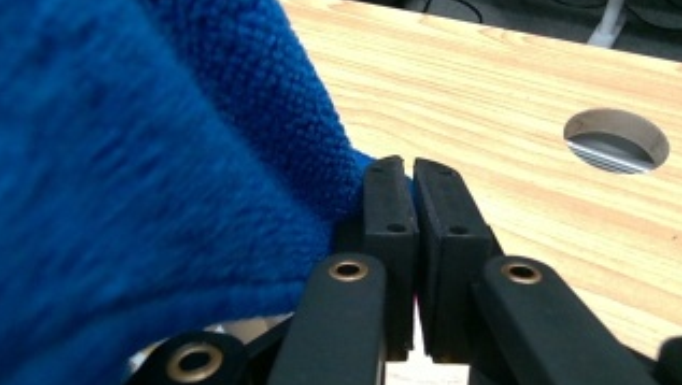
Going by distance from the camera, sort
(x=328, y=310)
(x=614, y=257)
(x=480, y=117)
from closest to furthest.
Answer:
(x=328, y=310), (x=614, y=257), (x=480, y=117)

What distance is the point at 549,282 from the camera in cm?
6.6

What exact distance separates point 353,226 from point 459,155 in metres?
0.16

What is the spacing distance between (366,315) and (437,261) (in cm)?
2.0

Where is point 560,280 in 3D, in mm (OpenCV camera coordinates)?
(32, 13, 67)

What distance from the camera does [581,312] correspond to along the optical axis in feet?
0.20

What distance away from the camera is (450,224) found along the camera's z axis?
0.08 metres

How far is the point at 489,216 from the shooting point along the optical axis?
0.682 ft

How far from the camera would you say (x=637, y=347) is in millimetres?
160

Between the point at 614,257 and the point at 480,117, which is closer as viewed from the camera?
the point at 614,257

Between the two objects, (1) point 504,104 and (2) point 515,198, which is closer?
(2) point 515,198

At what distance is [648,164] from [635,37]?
1.42m

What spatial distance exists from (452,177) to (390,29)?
25.6 centimetres

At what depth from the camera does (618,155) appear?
0.744 feet

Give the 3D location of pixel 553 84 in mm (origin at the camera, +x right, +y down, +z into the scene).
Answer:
(125, -63, 264)

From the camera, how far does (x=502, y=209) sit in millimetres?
210

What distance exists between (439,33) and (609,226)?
0.18m

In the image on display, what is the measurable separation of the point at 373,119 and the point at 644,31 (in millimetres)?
1503

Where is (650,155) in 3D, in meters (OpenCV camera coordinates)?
(0.156, -0.018, 0.224)

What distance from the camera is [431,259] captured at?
80 millimetres

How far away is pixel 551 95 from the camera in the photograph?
259 mm

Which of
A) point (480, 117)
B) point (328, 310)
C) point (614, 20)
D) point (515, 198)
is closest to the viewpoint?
point (328, 310)
